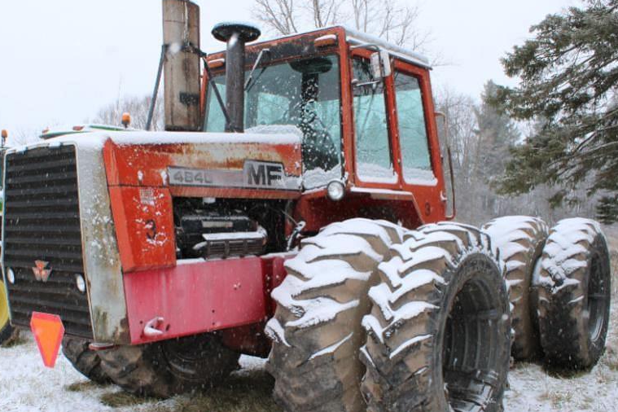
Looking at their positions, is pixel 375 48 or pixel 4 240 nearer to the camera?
pixel 4 240

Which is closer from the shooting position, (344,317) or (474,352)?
(344,317)

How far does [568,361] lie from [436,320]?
2534 mm

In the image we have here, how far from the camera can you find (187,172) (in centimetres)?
349

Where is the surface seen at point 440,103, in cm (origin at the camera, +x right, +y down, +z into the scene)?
(694, -543, 3425)

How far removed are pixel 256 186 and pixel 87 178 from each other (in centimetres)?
108

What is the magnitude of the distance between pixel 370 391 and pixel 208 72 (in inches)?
85.8

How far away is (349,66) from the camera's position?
433 centimetres

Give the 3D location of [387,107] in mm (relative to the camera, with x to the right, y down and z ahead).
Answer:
(572, -726, 4748)

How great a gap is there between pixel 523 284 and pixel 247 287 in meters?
2.71

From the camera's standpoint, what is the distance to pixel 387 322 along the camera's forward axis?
10.9 ft

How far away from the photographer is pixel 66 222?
3257 millimetres

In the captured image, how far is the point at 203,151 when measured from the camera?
3594mm

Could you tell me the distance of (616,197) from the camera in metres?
18.2

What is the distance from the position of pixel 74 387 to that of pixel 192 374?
3.81ft

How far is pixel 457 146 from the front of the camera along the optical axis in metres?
47.7

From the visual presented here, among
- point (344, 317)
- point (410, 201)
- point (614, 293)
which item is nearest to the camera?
point (344, 317)

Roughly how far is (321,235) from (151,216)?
986 mm

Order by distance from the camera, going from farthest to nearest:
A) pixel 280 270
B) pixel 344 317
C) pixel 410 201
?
pixel 410 201
pixel 280 270
pixel 344 317

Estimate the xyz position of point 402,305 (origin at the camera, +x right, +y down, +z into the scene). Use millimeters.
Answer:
(488, 521, 3359)

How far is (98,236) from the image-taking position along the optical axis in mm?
3109

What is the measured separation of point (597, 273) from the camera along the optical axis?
5.95 metres

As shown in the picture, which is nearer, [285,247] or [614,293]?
[285,247]
